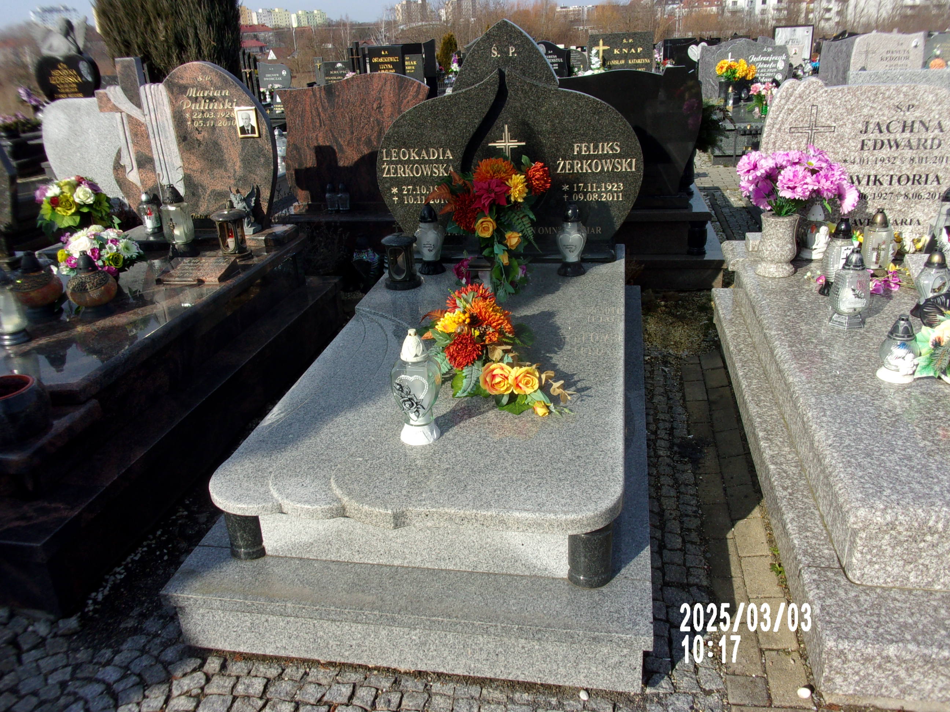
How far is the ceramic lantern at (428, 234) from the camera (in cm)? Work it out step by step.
Opposite edges: (428, 202), (429, 275)
Physical size: about 34.7 cm
Size in pixels = sqrt((429 - 428)^2 + (275 - 202)^2) = 73 px
Focal length: about 770 px
Depth = focal length * physical size / size in pixels = 770 * 34.7 / 73 = 366.0 cm
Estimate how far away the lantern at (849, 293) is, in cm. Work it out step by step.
Opposite edges: (853, 248), (852, 329)
Physical size: about 31.2 cm
Size in pixels = sqrt((853 - 852)^2 + (329 - 248)^2) = 81 px
Depth = focal length * physical size / size in pixels = 770 * 31.2 / 81 = 296.6 cm
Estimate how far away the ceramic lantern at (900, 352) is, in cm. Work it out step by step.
Opposite edges: (904, 314), (895, 383)
Physical size: about 23.3 cm
Size in pixels = sqrt((904 - 895)^2 + (383 - 314)^2) = 70 px
Depth = focal length * physical size / size in pixels = 770 * 23.3 / 70 = 256.3 cm
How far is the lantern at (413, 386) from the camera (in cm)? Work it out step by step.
Opposite edges: (415, 329), (415, 445)
Physical size: about 34.5 cm
Size in pixels = 445 - 329 = 116 px
Depth = focal length * physical size / size in pixels = 770 * 34.5 / 116 = 229.0 cm
